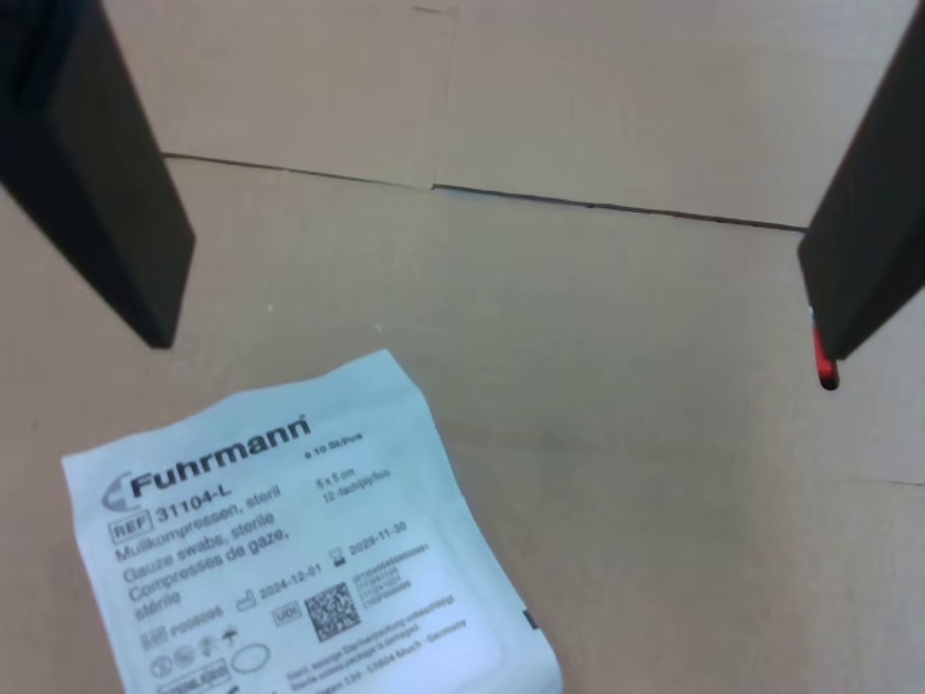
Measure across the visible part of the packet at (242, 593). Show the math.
Real span ≈ 7.0 cm
Edge pixels: (108, 636), (473, 520)
Span in pixels = √((473 − 108)² + (636 − 520)²) = 383 px
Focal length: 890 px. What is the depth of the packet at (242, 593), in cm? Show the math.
Distance = focal length × real span ÷ span in pixels = 890 × 7.0 ÷ 383 = 16.3 cm
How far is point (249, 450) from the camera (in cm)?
18.2
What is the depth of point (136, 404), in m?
0.21
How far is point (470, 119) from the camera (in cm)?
27.1
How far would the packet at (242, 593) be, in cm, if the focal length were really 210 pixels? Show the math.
Distance = focal length × real span ÷ span in pixels = 210 × 7.0 ÷ 383 = 3.8 cm
